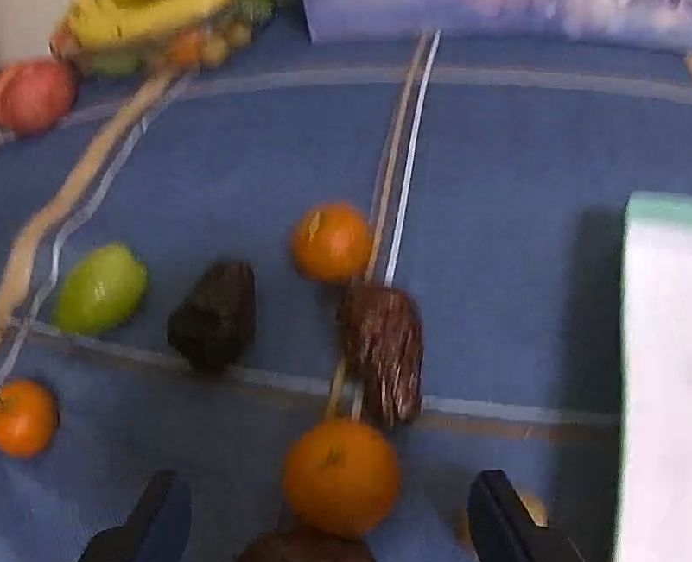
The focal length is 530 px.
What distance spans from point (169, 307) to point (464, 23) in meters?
0.291

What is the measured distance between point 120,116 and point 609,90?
36.4 centimetres

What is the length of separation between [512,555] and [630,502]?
0.101m

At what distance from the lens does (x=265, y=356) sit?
0.223 m

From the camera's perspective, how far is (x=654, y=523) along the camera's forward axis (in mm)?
145

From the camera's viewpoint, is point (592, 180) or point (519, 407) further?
point (592, 180)

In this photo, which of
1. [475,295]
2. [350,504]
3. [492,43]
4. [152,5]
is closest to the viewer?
[350,504]

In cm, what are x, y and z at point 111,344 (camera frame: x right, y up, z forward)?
(-11.7, -3.0, 24.6)

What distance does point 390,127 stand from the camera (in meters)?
0.300

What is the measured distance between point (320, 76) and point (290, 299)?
0.195 m

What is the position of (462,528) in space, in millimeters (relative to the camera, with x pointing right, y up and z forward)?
(41, -84, 164)

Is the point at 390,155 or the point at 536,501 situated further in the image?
the point at 390,155

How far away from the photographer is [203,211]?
291 millimetres

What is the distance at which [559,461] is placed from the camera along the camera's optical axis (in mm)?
170

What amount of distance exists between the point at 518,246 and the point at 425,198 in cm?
5.4

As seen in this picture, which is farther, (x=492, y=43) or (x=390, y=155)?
(x=492, y=43)

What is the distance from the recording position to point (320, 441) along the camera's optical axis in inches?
6.53

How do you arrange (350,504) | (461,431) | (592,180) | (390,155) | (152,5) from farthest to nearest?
(152,5) > (390,155) > (592,180) > (461,431) > (350,504)

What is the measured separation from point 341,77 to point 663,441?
297 millimetres

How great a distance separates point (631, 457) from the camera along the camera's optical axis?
162 millimetres

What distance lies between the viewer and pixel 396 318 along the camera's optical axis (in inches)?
7.49

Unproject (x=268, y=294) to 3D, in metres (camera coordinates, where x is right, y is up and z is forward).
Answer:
(-0.036, -0.006, 0.243)

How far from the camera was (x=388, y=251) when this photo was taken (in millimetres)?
244
